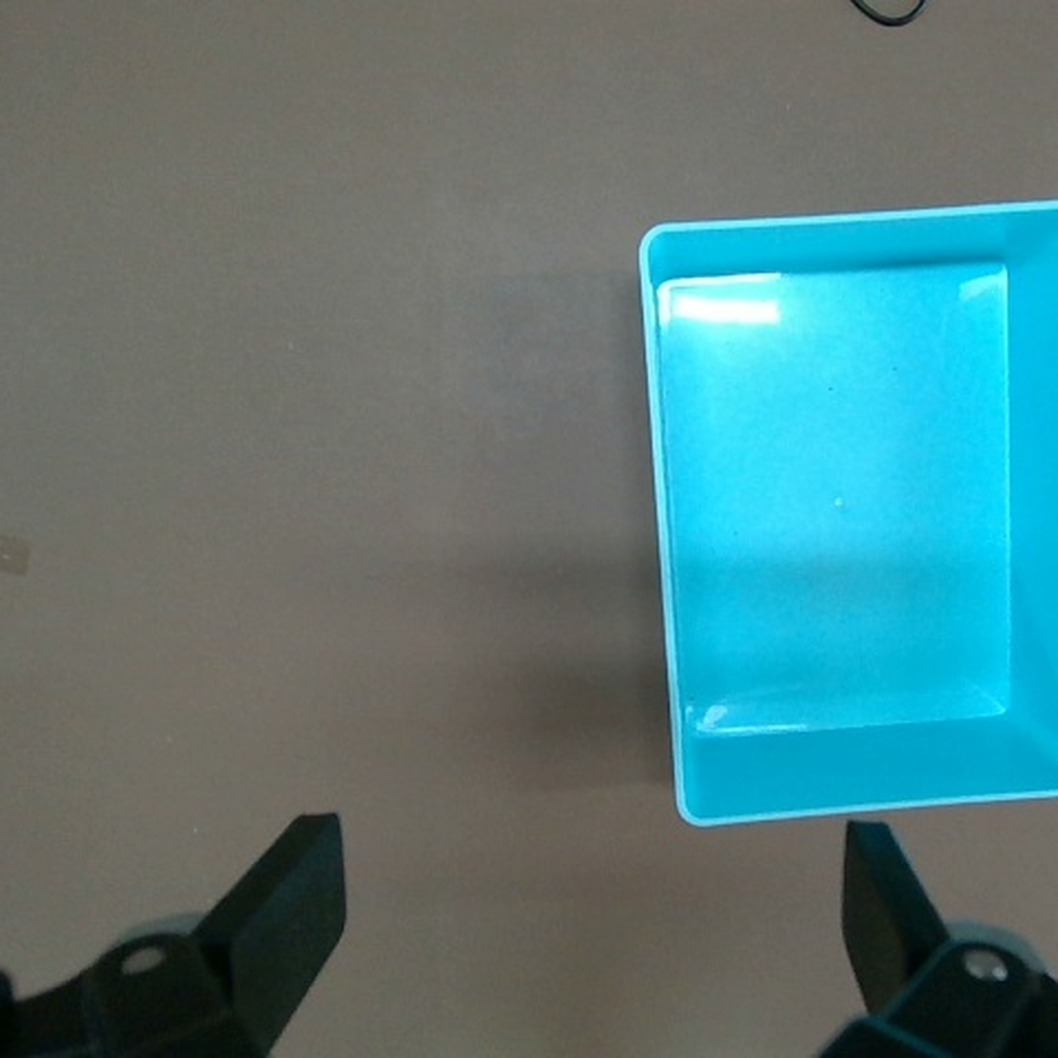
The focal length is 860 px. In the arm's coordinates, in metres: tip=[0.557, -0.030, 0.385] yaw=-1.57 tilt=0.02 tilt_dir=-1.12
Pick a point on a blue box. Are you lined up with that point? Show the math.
Blue box: pixel (880, 384)
Going straight down, the gripper lands at: (624, 561)
Error right in the image ≈ 0.163 m
Error up in the image ≈ 0.110 m
Image right, in the arm's axes = (cos(yaw), sin(yaw)) = (cos(-1.57), sin(-1.57)) = (0.001, -1.000)
Image up, in the arm's axes = (-sin(yaw), cos(yaw)) = (1.000, 0.001)
Move = error right · image right + error up · image up = 0.163 · (0.001, -1.000) + 0.110 · (1.000, 0.001) = (0.110, -0.163) m
New position = tip + move = (0.557, -0.030) + (0.110, -0.163) = (0.667, -0.193) m
Distance to move = √(0.110² + (-0.163)²) = 0.197 m
Lined up (within 0.02 m)? 0.197 ≥ 0.02, so no
